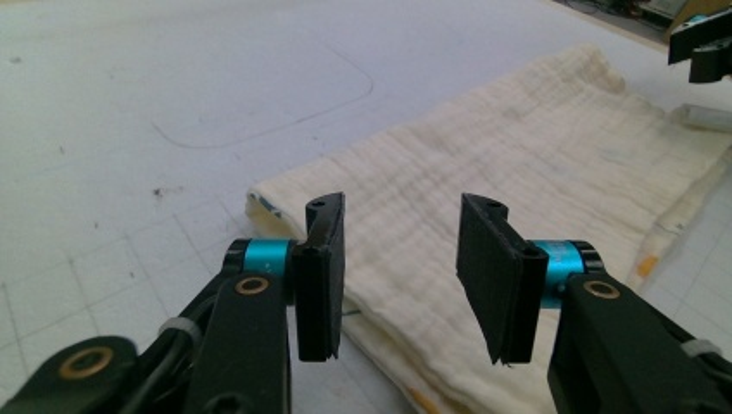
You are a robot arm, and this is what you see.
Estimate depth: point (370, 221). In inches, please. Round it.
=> About 7 inches.
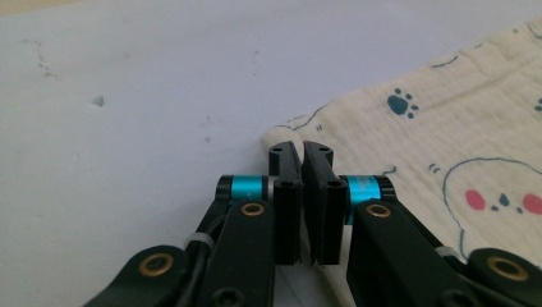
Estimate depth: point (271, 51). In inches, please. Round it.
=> About 6 inches.
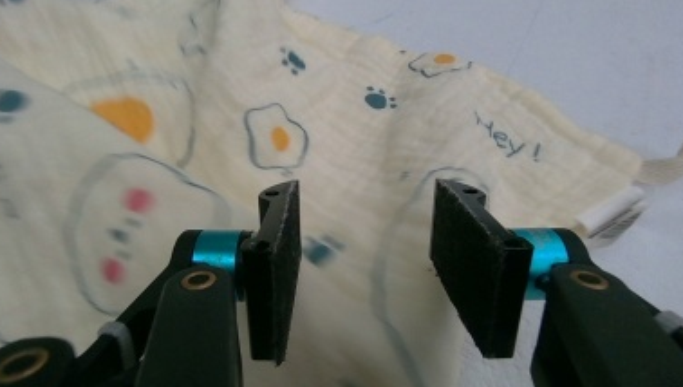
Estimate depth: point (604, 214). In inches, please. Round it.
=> About 6 inches.
